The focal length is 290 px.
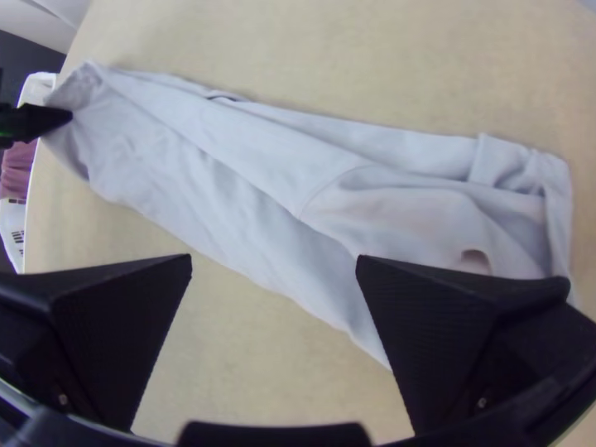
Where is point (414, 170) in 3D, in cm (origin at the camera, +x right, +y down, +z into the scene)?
(8.2, -3.5, 18.5)

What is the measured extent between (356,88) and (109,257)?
339 mm

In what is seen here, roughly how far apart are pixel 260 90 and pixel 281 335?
212 mm

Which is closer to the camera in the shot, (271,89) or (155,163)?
(271,89)

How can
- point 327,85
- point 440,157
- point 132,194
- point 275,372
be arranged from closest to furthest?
point 440,157 → point 327,85 → point 275,372 → point 132,194

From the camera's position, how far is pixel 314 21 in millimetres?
207

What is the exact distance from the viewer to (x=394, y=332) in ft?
0.271

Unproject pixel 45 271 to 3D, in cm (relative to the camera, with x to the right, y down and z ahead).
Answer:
(-49.5, 11.6, 39.6)

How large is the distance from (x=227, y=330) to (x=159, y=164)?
171 mm

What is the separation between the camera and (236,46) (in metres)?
0.234

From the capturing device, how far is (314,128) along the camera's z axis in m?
0.205

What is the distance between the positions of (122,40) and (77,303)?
0.442 m

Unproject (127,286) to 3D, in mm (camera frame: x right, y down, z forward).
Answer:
(-45, 18, 65)

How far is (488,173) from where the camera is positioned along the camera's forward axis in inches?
6.26

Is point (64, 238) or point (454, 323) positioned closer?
point (454, 323)

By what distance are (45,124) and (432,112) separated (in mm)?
390

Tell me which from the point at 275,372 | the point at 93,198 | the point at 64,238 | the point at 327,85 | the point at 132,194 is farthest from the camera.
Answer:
the point at 64,238

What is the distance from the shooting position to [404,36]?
0.183 meters

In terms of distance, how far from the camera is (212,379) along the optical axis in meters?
0.257

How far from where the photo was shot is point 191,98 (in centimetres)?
22.6

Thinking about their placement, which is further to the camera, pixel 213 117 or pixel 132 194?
pixel 132 194

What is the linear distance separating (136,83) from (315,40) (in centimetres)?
20.3

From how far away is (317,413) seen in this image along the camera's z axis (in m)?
0.221
